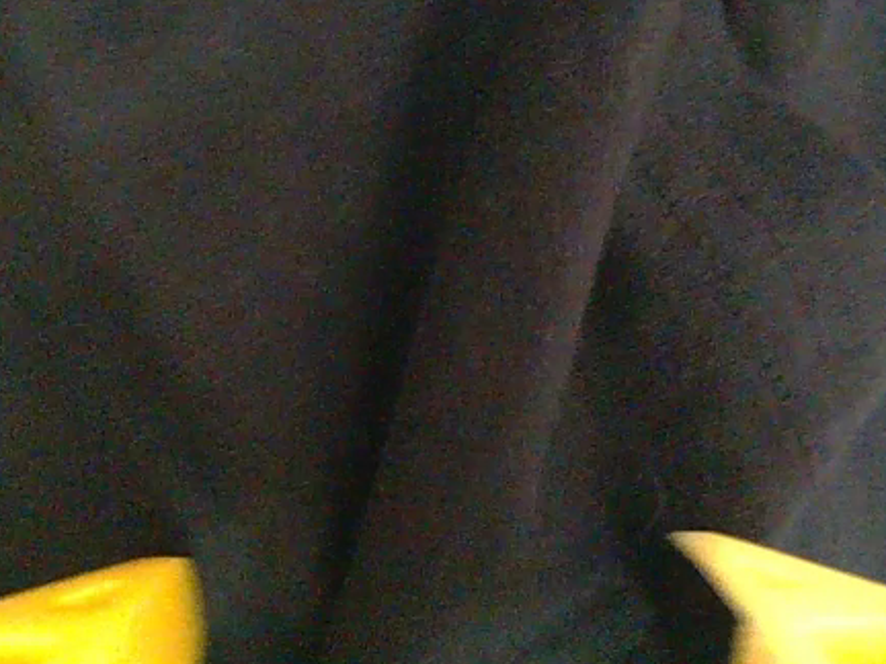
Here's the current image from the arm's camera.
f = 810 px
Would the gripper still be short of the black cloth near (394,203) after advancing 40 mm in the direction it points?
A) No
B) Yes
A

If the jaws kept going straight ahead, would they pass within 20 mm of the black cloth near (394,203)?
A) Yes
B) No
B

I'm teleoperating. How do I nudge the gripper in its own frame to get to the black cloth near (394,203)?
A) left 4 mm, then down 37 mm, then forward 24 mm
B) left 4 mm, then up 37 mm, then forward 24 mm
B

